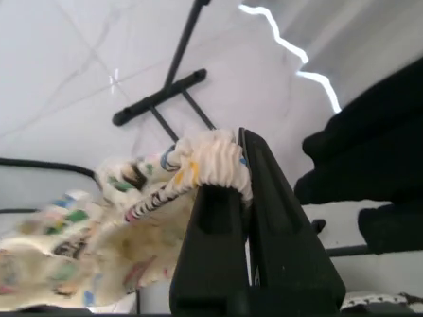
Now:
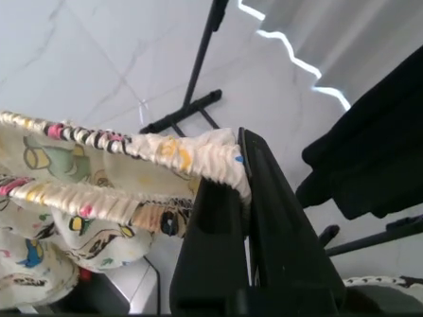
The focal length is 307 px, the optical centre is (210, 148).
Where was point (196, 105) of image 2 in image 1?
[178, 86]
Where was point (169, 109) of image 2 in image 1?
[148, 90]
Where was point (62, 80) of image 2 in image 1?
[20, 52]
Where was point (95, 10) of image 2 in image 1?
out of view
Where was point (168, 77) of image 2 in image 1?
[147, 52]
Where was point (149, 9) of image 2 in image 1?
out of view
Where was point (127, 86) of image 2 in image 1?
[98, 61]
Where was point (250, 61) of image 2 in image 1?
[237, 37]
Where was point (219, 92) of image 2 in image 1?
[203, 72]
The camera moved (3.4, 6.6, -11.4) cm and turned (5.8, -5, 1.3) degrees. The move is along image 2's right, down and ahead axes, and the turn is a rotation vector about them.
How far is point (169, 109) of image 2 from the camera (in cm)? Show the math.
Same point in image 1: (148, 90)
Lens distortion: small
With the camera's turn undone = (148, 90) rotated by (-5.8, 5, -1.3) degrees = (175, 123)
Parallax in y = 123 - 109 = 14 px
Pixels from centre = 123 - 148 = -25 px
Depth = (focal length · move down - pixels from centre · move ahead) / parallax = (307 · 6.6 - (-25) · (-11.4)) / 14 = (2026.2 - 285) / 14 = 1741.2 / 14 = 124.4 cm
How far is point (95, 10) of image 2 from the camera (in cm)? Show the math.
Same point in image 1: out of view, so can't triangulate
Depth ≈ 135.0 cm
